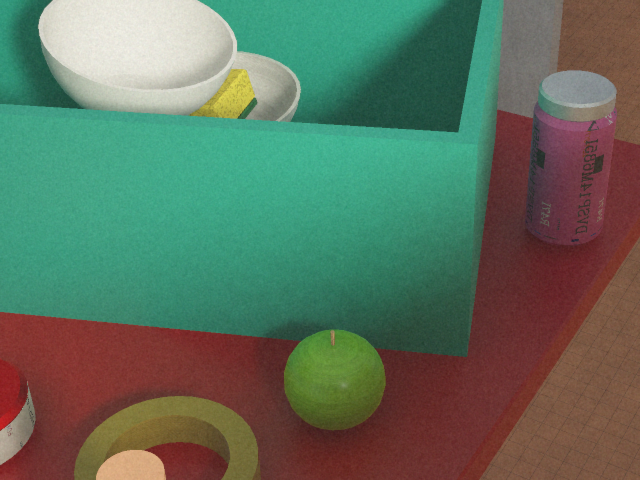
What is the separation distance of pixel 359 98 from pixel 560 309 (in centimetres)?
29.3

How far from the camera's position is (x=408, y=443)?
28.09 inches

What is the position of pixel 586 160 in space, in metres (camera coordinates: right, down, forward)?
(0.194, -0.058, 0.823)

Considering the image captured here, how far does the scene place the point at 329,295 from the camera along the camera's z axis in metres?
0.768

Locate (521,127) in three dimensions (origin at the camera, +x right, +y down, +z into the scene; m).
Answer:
(0.183, -0.102, 1.026)

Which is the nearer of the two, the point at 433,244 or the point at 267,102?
the point at 433,244

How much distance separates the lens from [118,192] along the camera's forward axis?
0.751 metres

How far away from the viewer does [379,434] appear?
721 millimetres

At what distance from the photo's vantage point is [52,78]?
997 millimetres

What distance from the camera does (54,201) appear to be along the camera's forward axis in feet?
2.513

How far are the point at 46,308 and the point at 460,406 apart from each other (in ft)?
1.019

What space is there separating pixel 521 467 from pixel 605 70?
1219 mm

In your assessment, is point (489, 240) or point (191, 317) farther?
point (489, 240)

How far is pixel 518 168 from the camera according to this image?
0.970 metres

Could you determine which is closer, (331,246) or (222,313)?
(331,246)

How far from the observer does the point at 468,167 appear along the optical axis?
2.259ft

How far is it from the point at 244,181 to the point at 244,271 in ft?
0.242

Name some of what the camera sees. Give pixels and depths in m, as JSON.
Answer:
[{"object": "jar", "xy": [570, 157], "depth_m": 0.822}]
